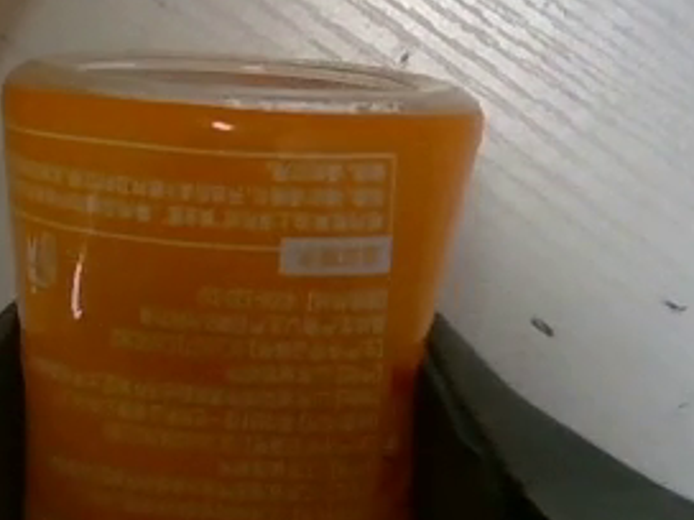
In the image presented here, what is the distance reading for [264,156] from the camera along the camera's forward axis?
10.7 centimetres

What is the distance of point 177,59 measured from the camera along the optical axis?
16.3 cm

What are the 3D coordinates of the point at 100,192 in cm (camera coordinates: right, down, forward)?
(-2.7, -0.8, 10.9)

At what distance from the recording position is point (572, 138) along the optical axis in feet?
0.55

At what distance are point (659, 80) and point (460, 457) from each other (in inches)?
3.58

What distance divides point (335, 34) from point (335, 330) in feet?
0.23

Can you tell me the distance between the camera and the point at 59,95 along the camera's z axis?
110mm

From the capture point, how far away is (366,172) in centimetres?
11.1

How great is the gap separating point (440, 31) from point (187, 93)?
6.7cm

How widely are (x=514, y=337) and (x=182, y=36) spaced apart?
7.5 centimetres

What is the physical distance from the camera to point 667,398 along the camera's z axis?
17.2cm

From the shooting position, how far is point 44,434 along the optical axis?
117 mm

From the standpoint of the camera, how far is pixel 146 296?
110mm

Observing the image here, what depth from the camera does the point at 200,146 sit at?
4.20 inches

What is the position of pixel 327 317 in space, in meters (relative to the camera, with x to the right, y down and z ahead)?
(-0.002, 0.006, 0.113)

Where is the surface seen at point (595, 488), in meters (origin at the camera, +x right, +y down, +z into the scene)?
(0.020, 0.018, 0.084)
